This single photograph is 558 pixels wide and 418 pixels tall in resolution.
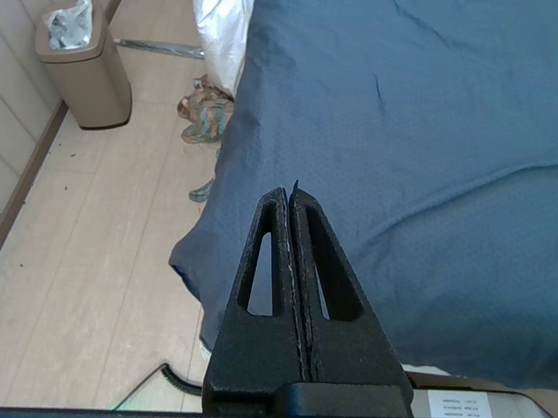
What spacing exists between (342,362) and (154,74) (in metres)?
1.352

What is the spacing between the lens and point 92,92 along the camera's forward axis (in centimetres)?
100.9

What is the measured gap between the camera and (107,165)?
106.3cm

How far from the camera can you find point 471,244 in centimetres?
41.4

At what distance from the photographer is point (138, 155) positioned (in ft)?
3.568

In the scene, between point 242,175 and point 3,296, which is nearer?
point 242,175

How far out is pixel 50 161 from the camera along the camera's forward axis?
105.3 centimetres

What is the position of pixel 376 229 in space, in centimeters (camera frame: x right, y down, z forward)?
(10.3, 2.2, 40.9)

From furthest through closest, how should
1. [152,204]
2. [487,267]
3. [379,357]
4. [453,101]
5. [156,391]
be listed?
[152,204] → [156,391] → [453,101] → [487,267] → [379,357]

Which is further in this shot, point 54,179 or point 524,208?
point 54,179

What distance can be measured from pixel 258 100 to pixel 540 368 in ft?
1.464

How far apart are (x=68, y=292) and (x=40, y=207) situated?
0.268 metres

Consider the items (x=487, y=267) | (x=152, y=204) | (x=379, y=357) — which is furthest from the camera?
(x=152, y=204)

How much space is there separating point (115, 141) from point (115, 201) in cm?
21.1

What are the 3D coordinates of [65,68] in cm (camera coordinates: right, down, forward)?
(-54.6, -36.0, 93.1)

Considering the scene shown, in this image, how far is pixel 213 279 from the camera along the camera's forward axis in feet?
1.552

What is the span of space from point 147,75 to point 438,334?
1.196 meters

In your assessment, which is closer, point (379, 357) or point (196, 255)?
point (379, 357)

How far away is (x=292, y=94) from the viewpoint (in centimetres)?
47.3

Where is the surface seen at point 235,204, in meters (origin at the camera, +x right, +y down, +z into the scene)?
(-0.050, -0.005, 0.425)

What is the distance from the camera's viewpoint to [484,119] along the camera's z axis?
1.614 feet

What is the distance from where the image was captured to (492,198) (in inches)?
17.02

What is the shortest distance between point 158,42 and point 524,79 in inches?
46.57
